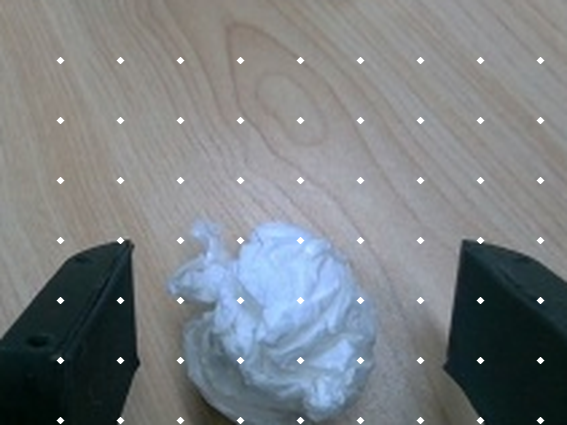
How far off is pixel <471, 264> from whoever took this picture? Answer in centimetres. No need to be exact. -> roughly 9 centimetres
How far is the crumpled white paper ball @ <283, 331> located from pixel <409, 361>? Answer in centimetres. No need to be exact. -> roughly 4 centimetres
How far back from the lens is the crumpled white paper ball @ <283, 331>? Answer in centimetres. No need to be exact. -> roughly 9 centimetres
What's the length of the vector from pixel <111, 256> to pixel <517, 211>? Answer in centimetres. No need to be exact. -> roughly 9 centimetres
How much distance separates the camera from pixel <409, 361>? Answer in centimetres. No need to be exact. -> roughly 12 centimetres
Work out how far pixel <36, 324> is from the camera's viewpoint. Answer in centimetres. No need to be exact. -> roughly 7 centimetres
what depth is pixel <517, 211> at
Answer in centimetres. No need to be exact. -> roughly 13 centimetres
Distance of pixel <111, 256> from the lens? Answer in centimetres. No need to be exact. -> roughly 9 centimetres
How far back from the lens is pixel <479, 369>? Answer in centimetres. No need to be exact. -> roughly 9 centimetres
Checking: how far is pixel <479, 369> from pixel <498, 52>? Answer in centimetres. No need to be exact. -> roughly 9 centimetres
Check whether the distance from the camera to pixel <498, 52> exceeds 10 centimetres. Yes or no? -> yes
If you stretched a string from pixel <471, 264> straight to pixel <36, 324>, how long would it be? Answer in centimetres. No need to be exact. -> roughly 6 centimetres
